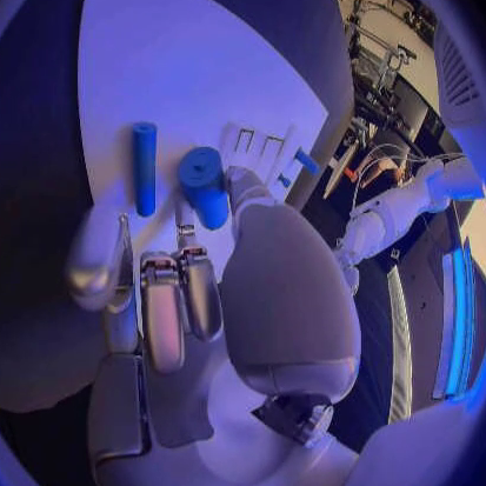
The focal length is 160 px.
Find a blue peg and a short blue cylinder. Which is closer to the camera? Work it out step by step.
Blue peg: at (145, 165), depth: about 8.1 cm
Short blue cylinder: at (204, 184), depth: about 11.1 cm
Compare the depths: 8.1 < 11.1
Closer: blue peg
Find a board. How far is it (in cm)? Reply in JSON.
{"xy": [179, 61], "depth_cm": 6.9}
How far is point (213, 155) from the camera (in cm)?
11.8
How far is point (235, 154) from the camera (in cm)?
13.7
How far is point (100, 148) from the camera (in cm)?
6.8
